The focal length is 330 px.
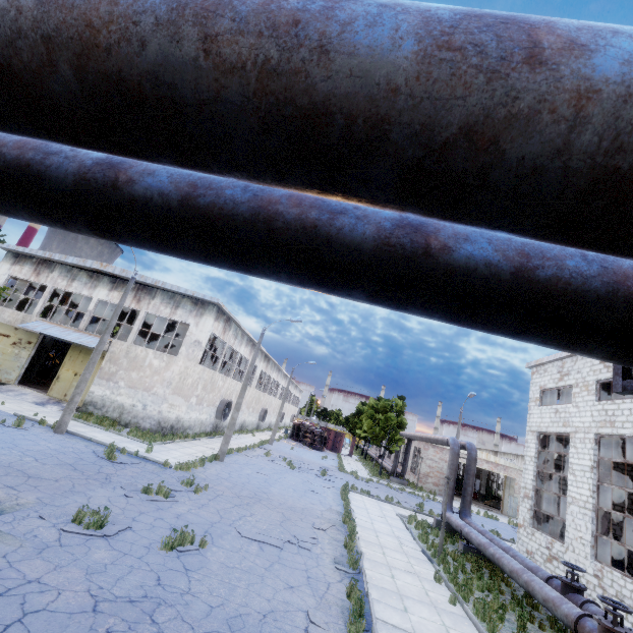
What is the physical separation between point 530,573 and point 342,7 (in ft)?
50.2

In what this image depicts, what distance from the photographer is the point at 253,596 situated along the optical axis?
729 cm

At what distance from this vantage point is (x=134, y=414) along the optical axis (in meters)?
22.1

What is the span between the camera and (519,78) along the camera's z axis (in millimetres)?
811

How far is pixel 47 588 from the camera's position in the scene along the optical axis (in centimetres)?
573

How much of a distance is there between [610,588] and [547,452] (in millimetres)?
7688

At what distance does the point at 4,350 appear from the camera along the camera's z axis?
74.7 feet

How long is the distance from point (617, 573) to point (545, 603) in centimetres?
563

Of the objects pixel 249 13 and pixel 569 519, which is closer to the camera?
pixel 249 13

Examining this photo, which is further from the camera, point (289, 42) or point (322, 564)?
point (322, 564)

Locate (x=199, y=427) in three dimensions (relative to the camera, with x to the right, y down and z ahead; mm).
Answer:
(-9742, 9302, 27095)

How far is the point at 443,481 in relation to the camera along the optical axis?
1423 inches

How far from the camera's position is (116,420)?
2202 centimetres

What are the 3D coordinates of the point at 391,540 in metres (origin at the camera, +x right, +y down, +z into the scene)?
(3.30, 9.93, 14.36)

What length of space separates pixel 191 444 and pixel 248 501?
35.6ft

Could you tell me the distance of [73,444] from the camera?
48.4 feet

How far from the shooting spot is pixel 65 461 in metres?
12.3

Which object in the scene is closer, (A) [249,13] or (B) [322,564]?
(A) [249,13]

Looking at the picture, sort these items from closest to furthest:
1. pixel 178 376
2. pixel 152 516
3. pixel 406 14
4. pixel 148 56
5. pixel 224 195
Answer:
pixel 406 14
pixel 148 56
pixel 224 195
pixel 152 516
pixel 178 376

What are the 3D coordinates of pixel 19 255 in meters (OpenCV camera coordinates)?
(-24.24, -4.95, 26.54)

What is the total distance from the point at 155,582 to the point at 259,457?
781 inches

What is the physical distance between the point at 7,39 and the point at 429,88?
1314 mm

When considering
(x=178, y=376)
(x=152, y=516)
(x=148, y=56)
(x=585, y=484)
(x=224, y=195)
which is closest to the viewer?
(x=148, y=56)
